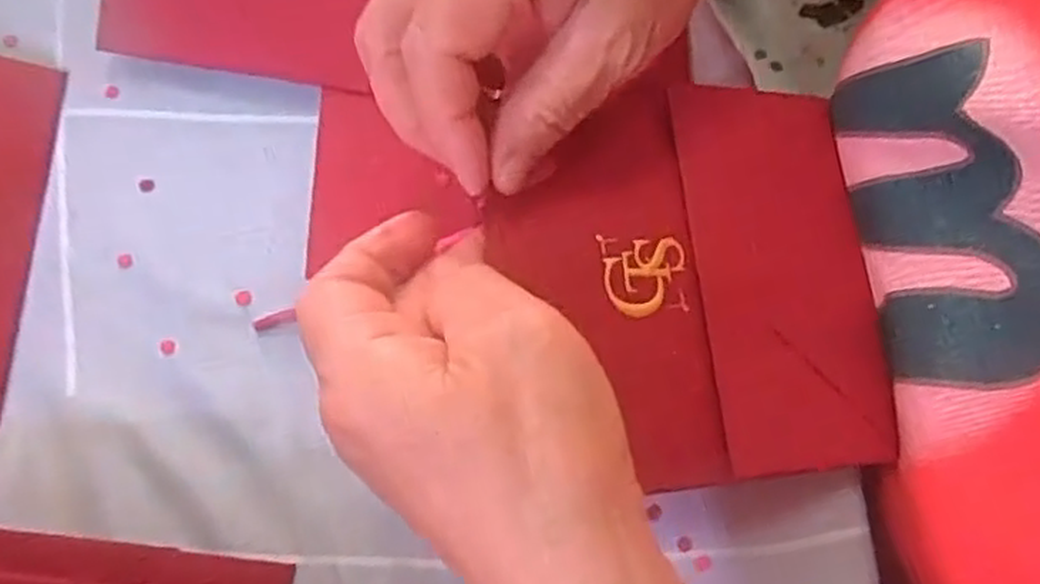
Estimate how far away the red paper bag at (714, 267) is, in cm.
27.3
